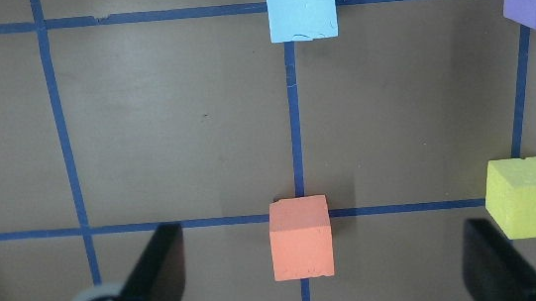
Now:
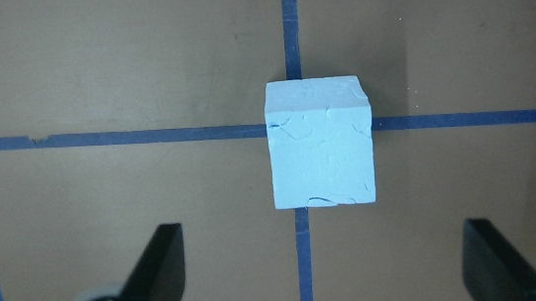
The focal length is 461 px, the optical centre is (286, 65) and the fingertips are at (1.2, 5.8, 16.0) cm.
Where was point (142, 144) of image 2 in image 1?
[175, 19]
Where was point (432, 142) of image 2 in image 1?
[381, 12]
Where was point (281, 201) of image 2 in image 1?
[275, 37]
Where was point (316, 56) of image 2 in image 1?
out of view
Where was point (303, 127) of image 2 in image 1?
out of view
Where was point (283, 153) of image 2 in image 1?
[276, 3]
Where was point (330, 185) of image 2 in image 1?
[307, 25]
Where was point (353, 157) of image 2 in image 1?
[322, 4]
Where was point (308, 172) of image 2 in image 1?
[293, 16]
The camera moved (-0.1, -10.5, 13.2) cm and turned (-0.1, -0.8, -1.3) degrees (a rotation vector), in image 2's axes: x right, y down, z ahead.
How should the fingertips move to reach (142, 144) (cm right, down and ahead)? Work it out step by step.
Same point in image 1: (175, 19)
Lens distortion: small
Corrected for the turn = (175, 19) rotated by (0.1, 0.8, 1.3) degrees = (183, 16)
Disparity in y = 16 - 144 = -128 px
Pixels from centre = 16 - 65 = -49 px
Depth = (focal length * move down - pixels from centre * move ahead) / disparity = (461 * (-10.5) - (-49) * 13.2) / (-128) = (-4840.5 - (-646.8)) / (-128) = -4193.7 / (-128) = 32.8 cm
Right of the camera = (x - centre x) * depth / focal length = (142 - 286) * 32.8 / 461 = -10.2 cm
Down from the camera = (y - centre y) * depth / focal length = (144 - 65) * 32.8 / 461 = 5.6 cm
From the fingertips = (right, down, depth) - fingertips = (-10.2, 5.6, 32.8) - (1.2, 5.8, 16.0) = (-11.4, -0.2, 16.8) cm
Between the fingers? no
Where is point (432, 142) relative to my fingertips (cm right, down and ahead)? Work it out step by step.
Same point in image 1: (381, 12)
Lens distortion: small
Corrected for the turn = (381, 12) rotated by (0.1, 0.8, 1.3) degrees = (389, 13)
Disparity in y = 13 - 142 = -129 px
Pixels from centre = 13 - 65 = -52 px
Depth = (focal length * move down - pixels from centre * move ahead) / disparity = (461 * (-10.5) - (-52) * 13.2) / (-129) = (-4840.5 - (-686.4)) / (-129) = -4154.1 / (-129) = 32.2 cm
Right of the camera = (x - centre x) * depth / focal length = (432 - 286) * 32.2 / 461 = 10.2 cm
Down from the camera = (y - centre y) * depth / focal length = (142 - 65) * 32.2 / 461 = 5.4 cm
From the fingertips = (right, down, depth) - fingertips = (10.2, 5.4, 32.2) - (1.2, 5.8, 16.0) = (9.0, -0.4, 16.2) cm
Between the fingers? no
